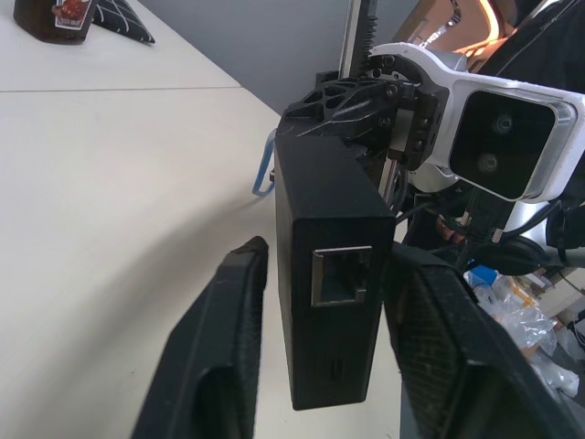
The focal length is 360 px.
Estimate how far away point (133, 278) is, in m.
0.220
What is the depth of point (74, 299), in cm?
18.9
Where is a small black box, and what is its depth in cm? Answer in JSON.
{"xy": [330, 265], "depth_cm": 8.0}
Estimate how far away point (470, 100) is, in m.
0.148
